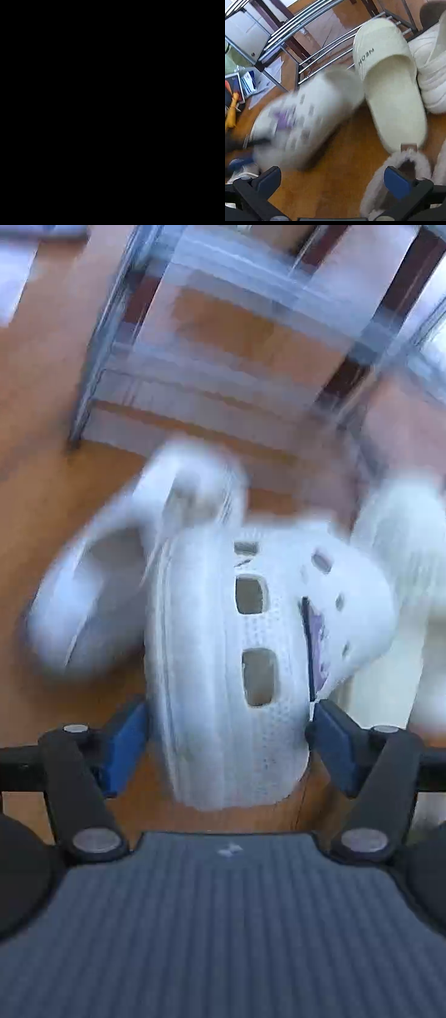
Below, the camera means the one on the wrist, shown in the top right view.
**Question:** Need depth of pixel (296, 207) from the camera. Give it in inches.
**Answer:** roughly 14.2in

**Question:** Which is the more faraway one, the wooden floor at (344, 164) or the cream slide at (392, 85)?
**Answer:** the wooden floor

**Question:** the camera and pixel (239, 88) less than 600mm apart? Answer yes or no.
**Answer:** no

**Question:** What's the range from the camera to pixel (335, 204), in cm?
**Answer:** roughly 32.1cm

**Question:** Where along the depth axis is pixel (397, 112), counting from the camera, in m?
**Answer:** roughly 0.290m

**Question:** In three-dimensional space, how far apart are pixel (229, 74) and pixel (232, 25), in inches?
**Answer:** roughly 25.5in

